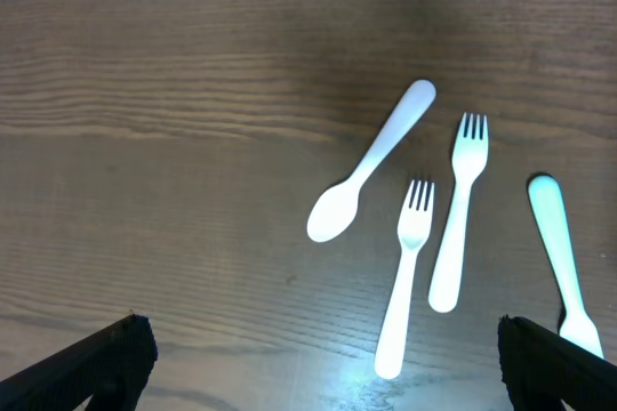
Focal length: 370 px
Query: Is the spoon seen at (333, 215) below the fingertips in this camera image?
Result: no
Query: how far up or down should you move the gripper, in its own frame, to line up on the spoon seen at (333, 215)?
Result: 72 millimeters down
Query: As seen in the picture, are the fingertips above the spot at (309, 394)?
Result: yes
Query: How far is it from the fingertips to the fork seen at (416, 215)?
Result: 222 millimeters
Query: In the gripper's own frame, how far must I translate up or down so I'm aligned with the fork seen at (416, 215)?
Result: 67 millimeters down
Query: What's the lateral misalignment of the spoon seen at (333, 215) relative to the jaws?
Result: 10 millimeters to the right
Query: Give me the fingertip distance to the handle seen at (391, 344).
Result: 227 millimeters
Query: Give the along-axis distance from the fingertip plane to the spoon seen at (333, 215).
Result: 207 millimeters
